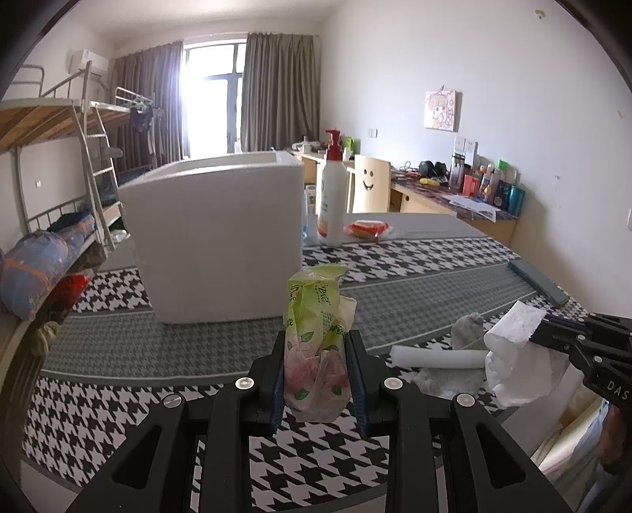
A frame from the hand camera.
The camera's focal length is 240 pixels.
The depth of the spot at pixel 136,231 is 0.169 metres.
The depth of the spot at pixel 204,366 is 0.195 metres.
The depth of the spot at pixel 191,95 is 2.492 metres.
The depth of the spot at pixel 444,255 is 0.416 metres.
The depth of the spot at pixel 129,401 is 0.145 metres.
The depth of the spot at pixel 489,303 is 0.292 metres.
